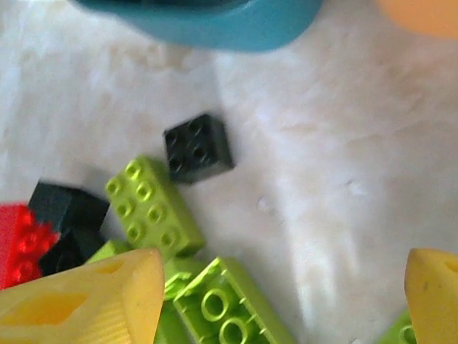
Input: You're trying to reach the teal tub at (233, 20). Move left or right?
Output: left
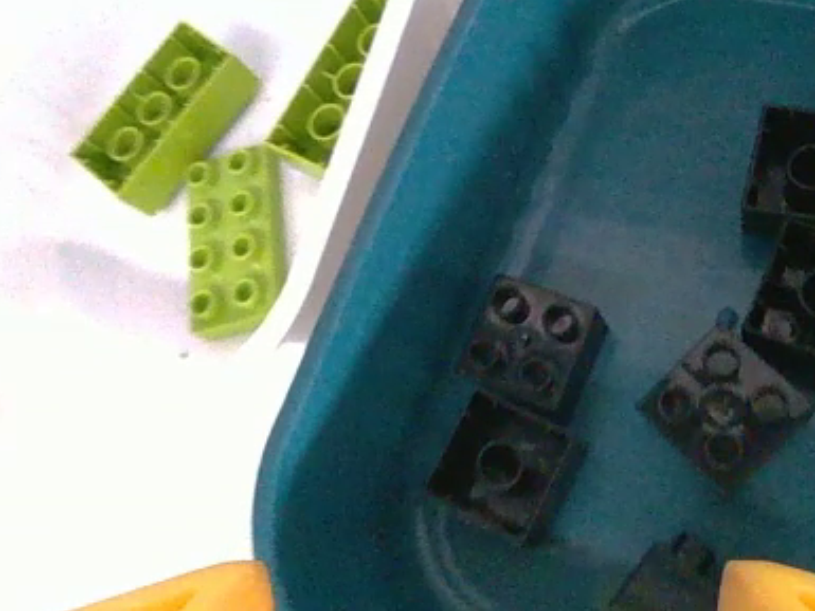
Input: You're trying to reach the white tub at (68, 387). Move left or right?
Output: left
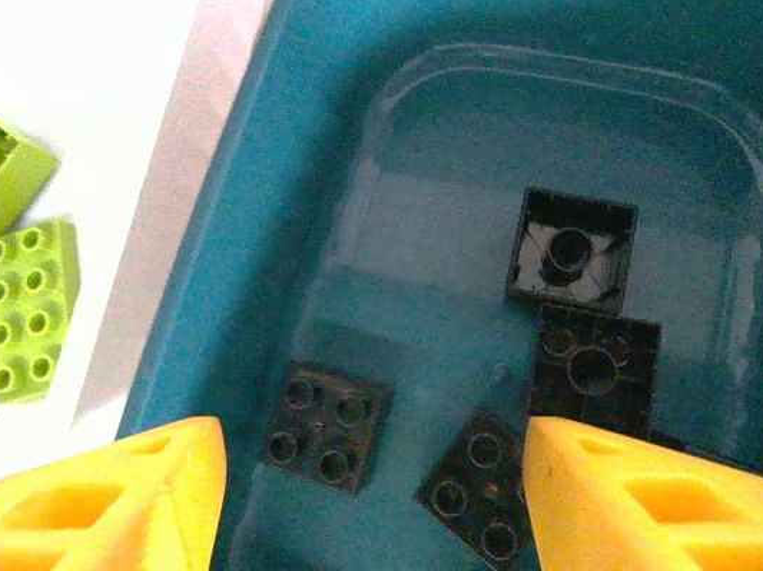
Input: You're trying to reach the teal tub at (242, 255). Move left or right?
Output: left
